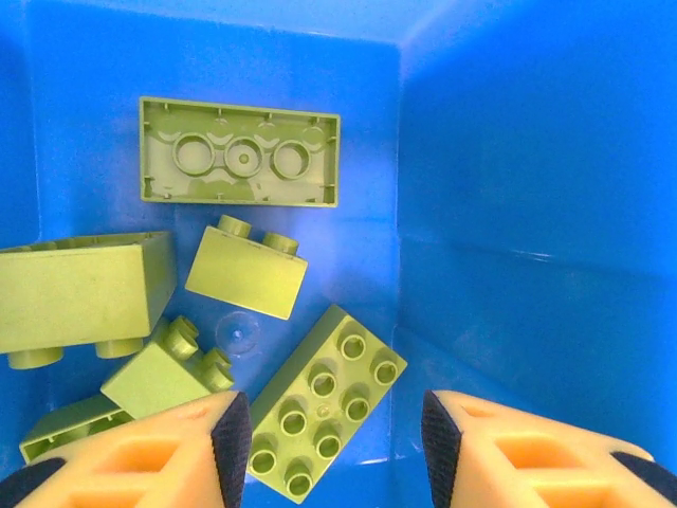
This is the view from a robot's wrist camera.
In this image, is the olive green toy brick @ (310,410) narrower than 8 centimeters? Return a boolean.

True

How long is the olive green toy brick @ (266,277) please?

3.2 centimeters

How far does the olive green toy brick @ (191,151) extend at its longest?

6.3 centimeters

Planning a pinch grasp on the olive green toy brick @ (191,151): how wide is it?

3.1 centimeters

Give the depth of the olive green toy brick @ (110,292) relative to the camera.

8.1 centimeters

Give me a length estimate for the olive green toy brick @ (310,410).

6.1 centimeters

